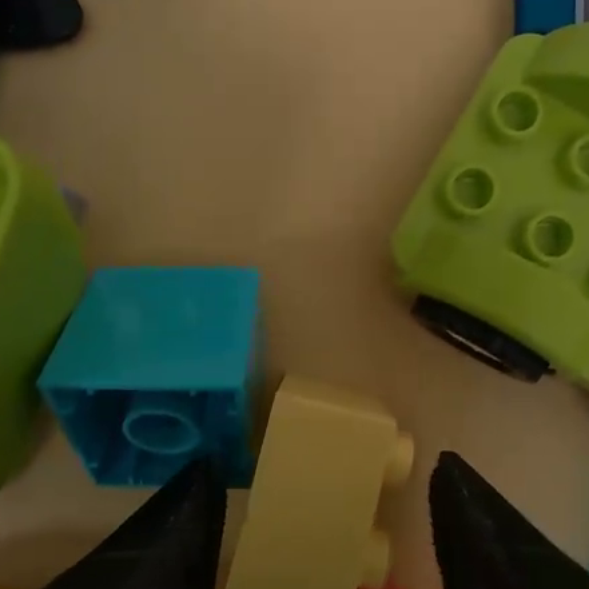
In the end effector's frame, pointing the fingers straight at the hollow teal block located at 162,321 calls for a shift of 2.9 centimeters to the left and 2.8 centimeters up.
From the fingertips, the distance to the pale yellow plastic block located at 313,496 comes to 1.4 centimeters.
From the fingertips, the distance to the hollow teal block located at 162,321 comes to 4.1 centimeters.
